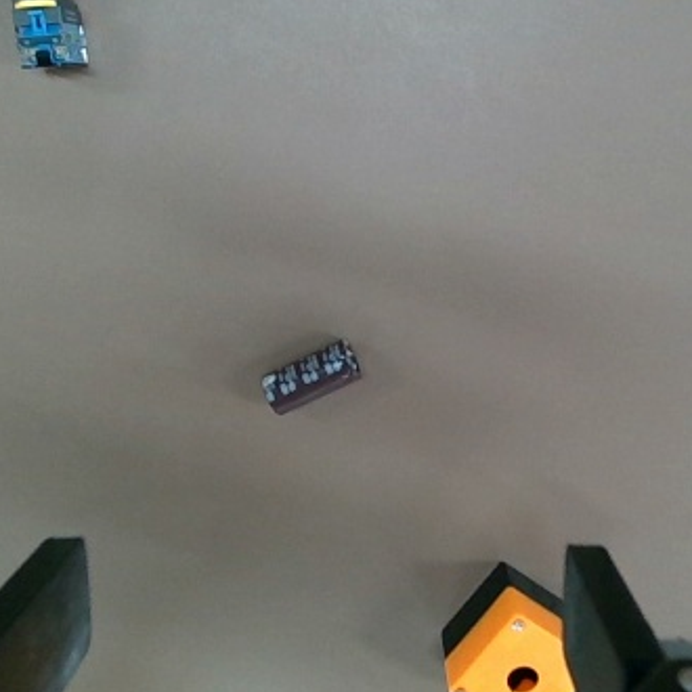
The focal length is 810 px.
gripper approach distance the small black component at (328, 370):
37.0 cm
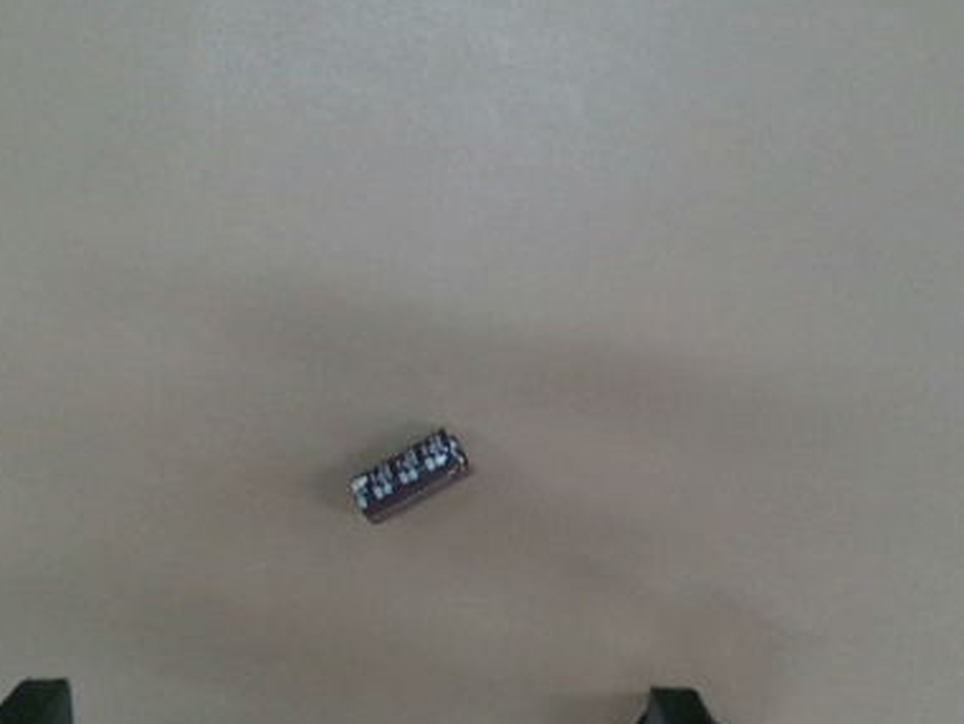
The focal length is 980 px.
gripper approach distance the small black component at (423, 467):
36.9 cm
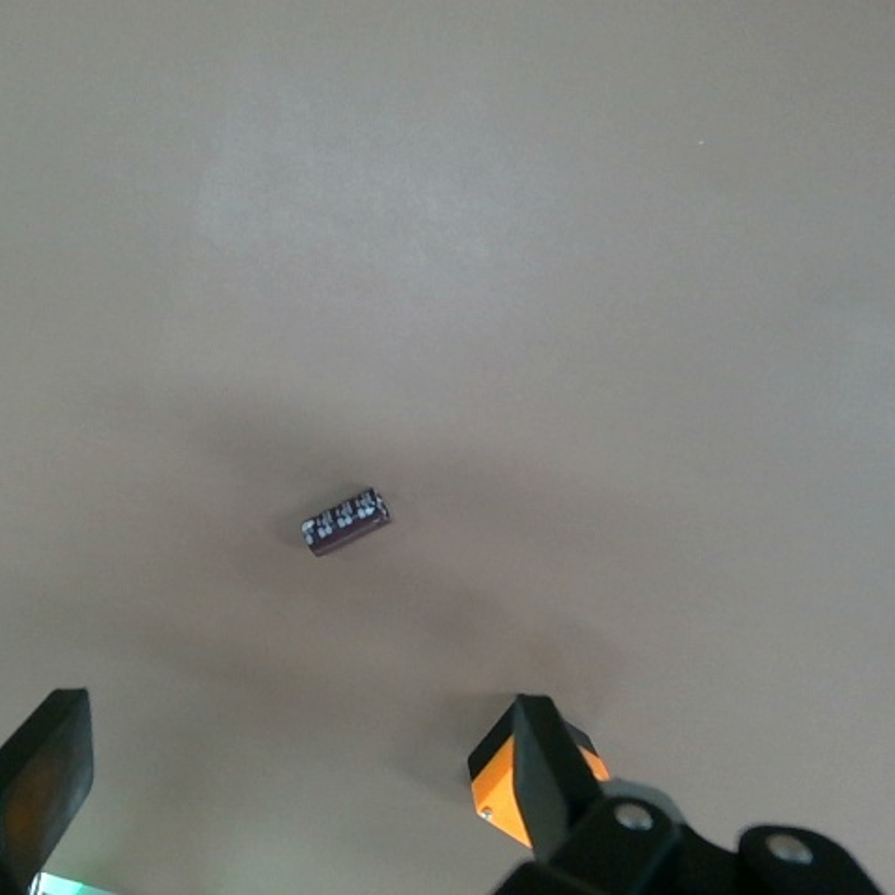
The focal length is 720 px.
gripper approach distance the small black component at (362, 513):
36.5 cm
